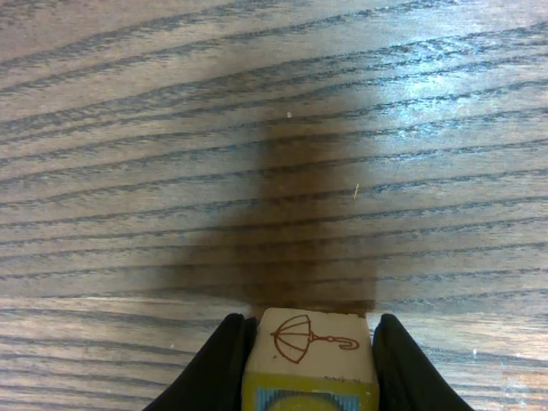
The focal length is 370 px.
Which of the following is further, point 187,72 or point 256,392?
point 187,72

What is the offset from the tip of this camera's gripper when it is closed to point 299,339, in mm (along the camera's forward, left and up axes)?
(-2, 0, 0)

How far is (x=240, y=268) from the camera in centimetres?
10.8

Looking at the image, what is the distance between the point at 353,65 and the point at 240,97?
3.1cm

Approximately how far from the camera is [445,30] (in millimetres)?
90

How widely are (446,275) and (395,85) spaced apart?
0.178ft

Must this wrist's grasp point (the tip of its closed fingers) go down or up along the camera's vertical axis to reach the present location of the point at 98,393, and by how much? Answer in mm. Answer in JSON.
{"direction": "down", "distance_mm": 26}

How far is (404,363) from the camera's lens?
67 millimetres

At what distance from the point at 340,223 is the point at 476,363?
0.058 m

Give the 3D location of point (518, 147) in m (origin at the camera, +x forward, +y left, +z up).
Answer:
(0.092, -0.064, 0.015)

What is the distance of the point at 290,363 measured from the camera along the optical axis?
0.083 m

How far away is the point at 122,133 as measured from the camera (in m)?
0.106

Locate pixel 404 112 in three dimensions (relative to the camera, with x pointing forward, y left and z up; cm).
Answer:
(9.4, -3.4, 2.4)

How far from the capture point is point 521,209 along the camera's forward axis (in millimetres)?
95

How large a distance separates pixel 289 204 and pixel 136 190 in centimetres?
4.4

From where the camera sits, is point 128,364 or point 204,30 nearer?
point 204,30

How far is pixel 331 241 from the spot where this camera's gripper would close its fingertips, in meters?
0.027

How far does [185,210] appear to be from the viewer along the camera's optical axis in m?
0.108

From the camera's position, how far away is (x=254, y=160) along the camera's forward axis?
0.102m

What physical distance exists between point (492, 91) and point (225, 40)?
0.070m

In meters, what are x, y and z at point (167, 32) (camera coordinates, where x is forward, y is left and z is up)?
(0.099, 0.028, 0.045)

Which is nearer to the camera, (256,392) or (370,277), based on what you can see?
(256,392)

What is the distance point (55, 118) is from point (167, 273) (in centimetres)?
5.4

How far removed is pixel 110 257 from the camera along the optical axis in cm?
11.3

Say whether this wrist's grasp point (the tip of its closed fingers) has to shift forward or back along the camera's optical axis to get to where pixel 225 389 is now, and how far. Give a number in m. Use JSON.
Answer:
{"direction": "back", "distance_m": 0.023}
